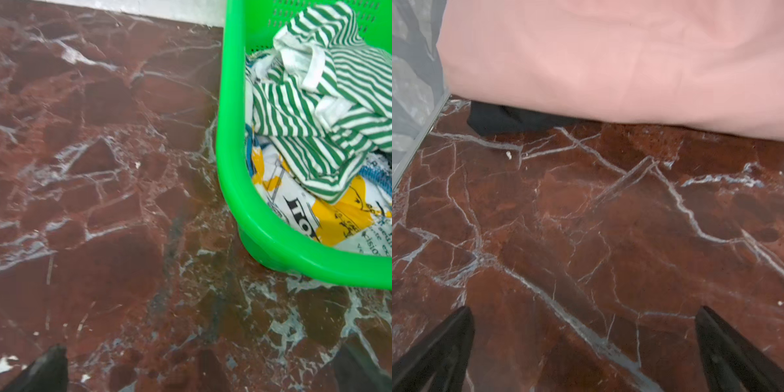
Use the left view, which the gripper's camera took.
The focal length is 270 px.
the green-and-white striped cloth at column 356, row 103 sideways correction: right by 5.5 inches
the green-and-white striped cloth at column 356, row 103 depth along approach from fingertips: 7.2 inches
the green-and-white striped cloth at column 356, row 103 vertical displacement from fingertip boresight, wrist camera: up by 2.2 inches
